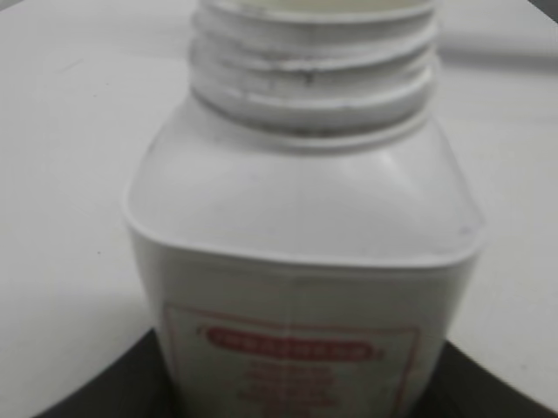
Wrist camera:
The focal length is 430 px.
### What distance is point [87, 277] from the camera at (cm)? Leave out the unit.
17.9

### What depth would a depth sensor at the camera report for point [95, 129] (cm)? Leave out the unit.
25.5

### Along the viewing direction, how far away is point [75, 251] (cm)? Leave out the unit.
18.8

### How much extra depth does point [107, 231] have over point [485, 352] (cm)? Leave out the unit.
3.8

### For this image, determine the depth of point [497, 30]. (in cm) Leave out the unit.
41.3

### Estimate the camera's range to point [30, 110]. (in cm) Leave out the unit.
26.3

### What's the distance between point [75, 251] and point [107, 231] (cm)? Leave out the unit.
1.6

